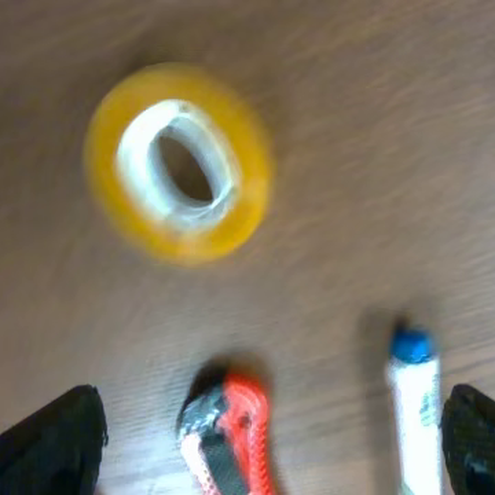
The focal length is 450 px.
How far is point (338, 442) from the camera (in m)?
0.180
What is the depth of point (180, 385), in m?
0.178
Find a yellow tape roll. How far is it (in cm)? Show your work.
Position in the image: (169, 102)
Opposite edges: (98, 109), (260, 218)
Apparent size = √((260 − 98)² + (218 − 109)²) = 195 px
Actual size ≈ 5.7 cm
Depth = focal length × actual size / apparent size = 450 × 5.7 / 195 = 13.2 cm
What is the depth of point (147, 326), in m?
0.171
